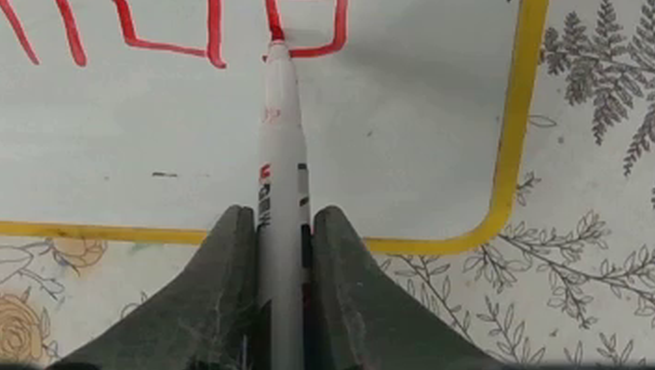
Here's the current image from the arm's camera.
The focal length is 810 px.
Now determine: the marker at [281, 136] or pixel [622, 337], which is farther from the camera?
pixel [622, 337]

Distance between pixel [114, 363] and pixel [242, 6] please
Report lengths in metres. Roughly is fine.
approximately 0.12 m

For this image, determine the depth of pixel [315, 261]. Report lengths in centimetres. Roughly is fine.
approximately 12 cm

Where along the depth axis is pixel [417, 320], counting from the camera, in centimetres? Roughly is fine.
approximately 9 cm

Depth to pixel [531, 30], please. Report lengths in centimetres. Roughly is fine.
approximately 18 cm

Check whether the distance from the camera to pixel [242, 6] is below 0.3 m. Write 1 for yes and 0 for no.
1

